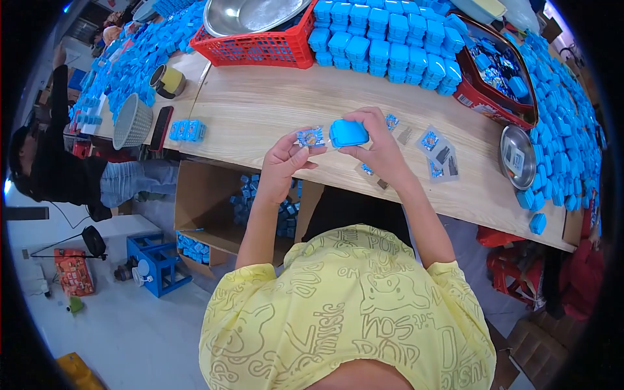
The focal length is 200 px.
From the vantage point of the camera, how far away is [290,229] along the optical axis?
1.070 meters

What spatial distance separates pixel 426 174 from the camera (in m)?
0.384

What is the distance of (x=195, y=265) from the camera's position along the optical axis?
109.1 cm

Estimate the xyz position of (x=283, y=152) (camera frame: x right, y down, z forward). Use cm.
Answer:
(-4.6, -6.7, 31.9)

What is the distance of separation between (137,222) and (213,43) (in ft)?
4.957

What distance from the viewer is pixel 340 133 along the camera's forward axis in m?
0.294

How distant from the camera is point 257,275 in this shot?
36.0cm

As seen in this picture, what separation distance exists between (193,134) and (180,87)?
256 mm

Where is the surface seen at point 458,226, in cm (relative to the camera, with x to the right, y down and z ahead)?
(90.8, 19.9, 97.2)

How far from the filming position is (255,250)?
368mm

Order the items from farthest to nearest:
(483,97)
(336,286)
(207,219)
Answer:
(207,219) > (483,97) > (336,286)

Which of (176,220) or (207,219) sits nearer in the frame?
(176,220)

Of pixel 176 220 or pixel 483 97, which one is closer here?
pixel 483 97

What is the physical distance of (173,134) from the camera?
477mm

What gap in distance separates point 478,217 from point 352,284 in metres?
0.357

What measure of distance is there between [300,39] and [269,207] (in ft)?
1.214

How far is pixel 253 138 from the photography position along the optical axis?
46.3cm

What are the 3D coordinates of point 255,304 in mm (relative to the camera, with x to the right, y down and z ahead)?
(-73, 144, 226)

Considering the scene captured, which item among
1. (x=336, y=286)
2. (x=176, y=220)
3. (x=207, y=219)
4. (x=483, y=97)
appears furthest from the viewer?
(x=207, y=219)

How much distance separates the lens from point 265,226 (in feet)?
1.176

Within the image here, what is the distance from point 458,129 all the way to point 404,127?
6.04 inches

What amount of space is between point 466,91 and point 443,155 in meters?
0.186

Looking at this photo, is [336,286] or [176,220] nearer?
[336,286]
